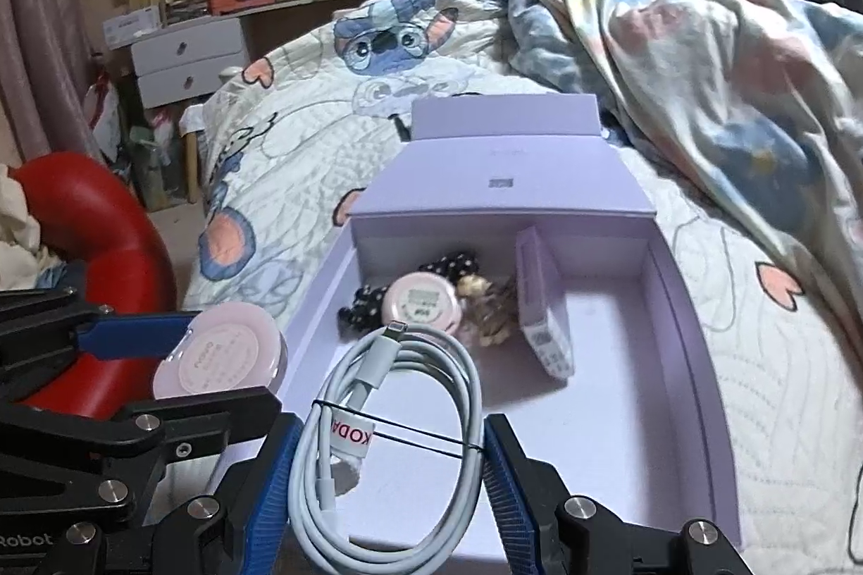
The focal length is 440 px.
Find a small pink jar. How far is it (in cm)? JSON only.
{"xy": [423, 306], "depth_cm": 26.6}
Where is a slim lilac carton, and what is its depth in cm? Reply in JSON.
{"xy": [541, 313], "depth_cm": 21.4}
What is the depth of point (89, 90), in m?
1.153
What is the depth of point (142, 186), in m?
1.454
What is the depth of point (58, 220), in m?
0.635
